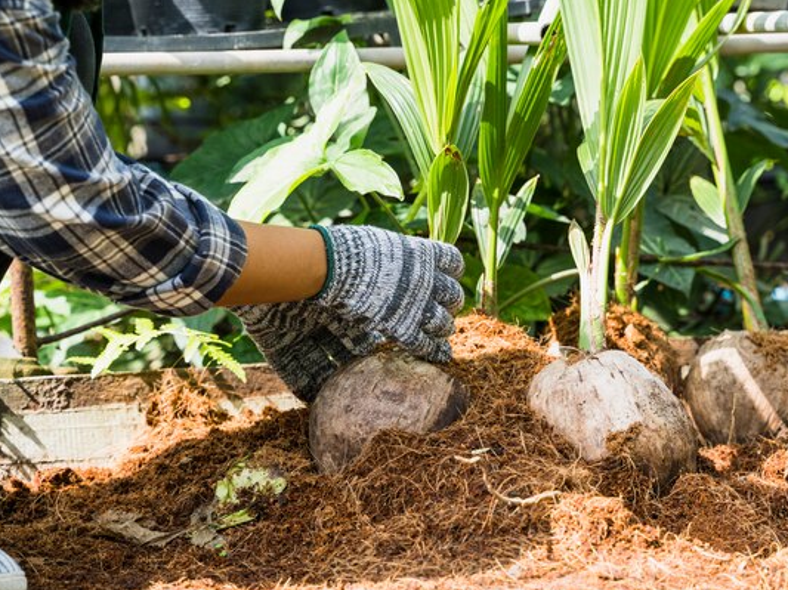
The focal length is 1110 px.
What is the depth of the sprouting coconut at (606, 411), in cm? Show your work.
Opposite edges: (557, 358), (679, 474)
Real size ≈ 21.2 cm
Size in the image = √((679 − 557)² + (474 − 358)²) = 168 px
Distance from the camera = focal length × real size / size in the image = 1110 × 21.2 / 168 = 140.1 cm
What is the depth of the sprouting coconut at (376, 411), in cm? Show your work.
Opposite edges: (309, 452), (465, 388)
Real size ≈ 22.0 cm
Size in the image = √((465 − 309)² + (452 − 388)²) = 169 px
Distance from the camera = focal length × real size / size in the image = 1110 × 22.0 / 169 = 144.5 cm
